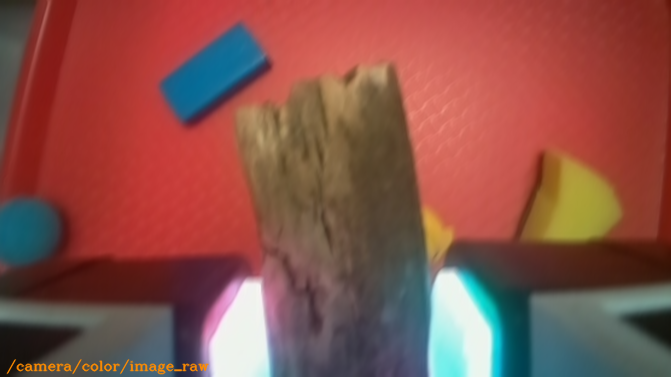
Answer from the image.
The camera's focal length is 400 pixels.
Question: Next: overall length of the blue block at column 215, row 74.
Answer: 6.2 cm

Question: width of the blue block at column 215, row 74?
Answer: 3.2 cm

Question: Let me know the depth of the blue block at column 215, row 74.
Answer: 22.9 cm

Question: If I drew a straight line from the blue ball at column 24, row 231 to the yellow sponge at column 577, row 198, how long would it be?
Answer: 30.3 cm

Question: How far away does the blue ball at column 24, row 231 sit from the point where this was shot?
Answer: 22.2 cm

